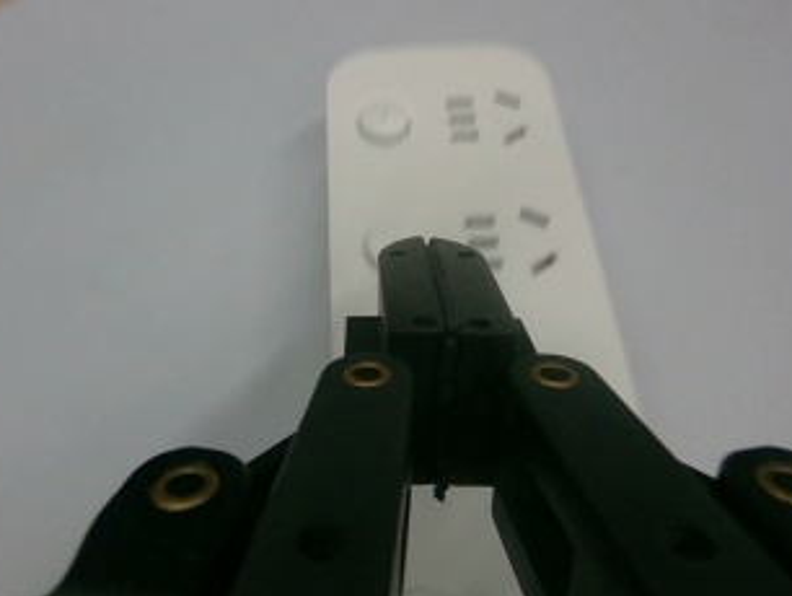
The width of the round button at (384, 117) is 0.6 inches.
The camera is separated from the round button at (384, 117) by 6.4 inches.
